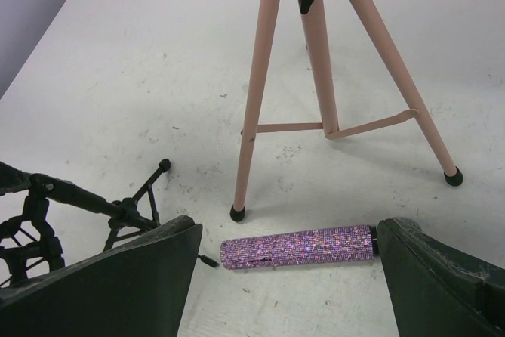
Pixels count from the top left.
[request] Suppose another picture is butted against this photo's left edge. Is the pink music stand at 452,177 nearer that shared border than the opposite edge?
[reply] no
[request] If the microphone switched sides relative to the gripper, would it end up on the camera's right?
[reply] no
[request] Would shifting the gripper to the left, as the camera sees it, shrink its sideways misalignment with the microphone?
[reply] no
